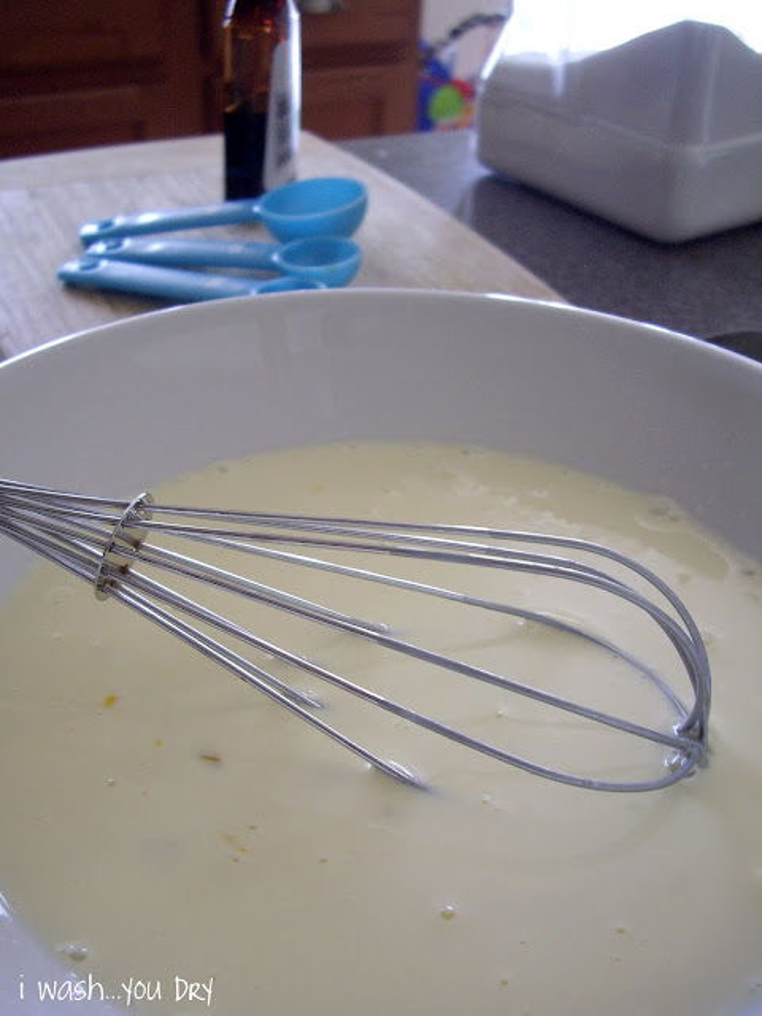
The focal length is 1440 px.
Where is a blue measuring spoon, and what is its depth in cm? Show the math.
Location: (267, 208)
Edge pixels: (80, 230), (365, 202)
Span in the image = √((365 - 80)² + (230 - 202)²) = 286 px
Actual span ≈ 12.4 cm
Depth = focal length × actual span / span in the image = 1440 × 12.4 / 286 = 62.4 cm
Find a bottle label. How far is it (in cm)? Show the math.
Location: (283, 116)
Edge pixels: (278, 186), (288, 38)
Span in the image = √((288 - 278)² + (186 - 38)²) = 148 px
Actual span ≈ 6.6 cm
Depth = focal length × actual span / span in the image = 1440 × 6.6 / 148 = 64.2 cm
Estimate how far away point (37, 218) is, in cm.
64.3
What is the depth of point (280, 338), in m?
0.509
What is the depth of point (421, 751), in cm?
43.4
